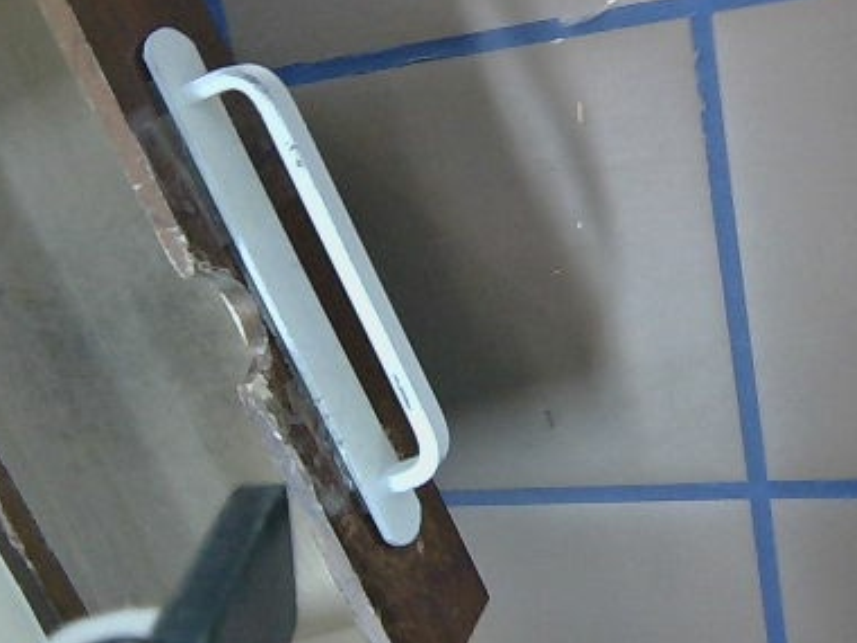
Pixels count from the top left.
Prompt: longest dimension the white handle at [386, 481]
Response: About 16.0 cm.

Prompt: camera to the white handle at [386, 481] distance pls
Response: About 38.1 cm.

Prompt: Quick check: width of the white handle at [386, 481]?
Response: About 3.9 cm.

